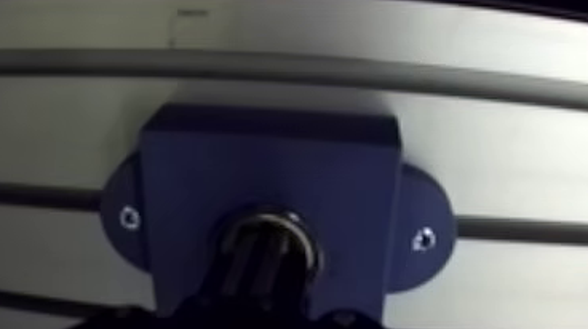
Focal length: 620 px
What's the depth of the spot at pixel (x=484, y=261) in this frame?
Around 20.6 centimetres.
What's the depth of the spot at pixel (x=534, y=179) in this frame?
Around 19.2 centimetres.
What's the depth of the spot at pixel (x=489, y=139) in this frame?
Around 18.8 centimetres.
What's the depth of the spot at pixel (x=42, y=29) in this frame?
Around 18.8 centimetres.
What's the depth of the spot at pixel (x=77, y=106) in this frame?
Around 19.8 centimetres.
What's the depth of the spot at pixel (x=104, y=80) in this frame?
Around 19.3 centimetres.
